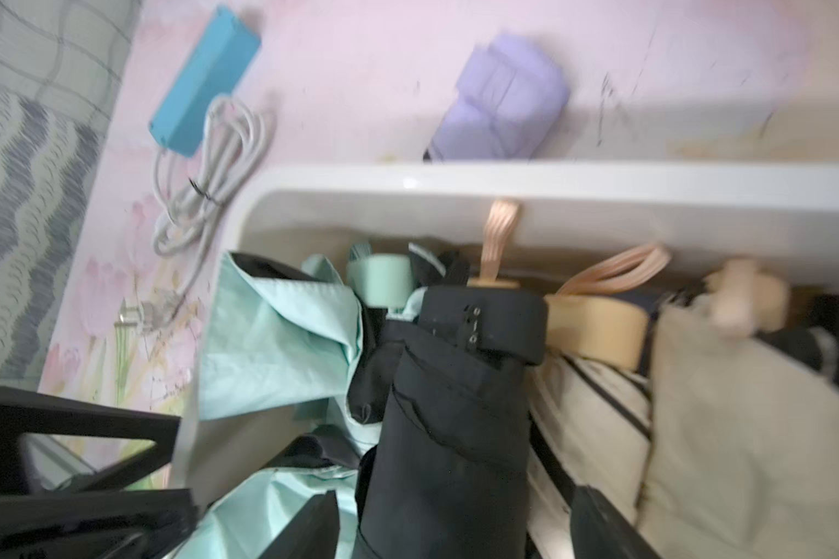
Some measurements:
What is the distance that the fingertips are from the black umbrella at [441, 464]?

1.7 cm

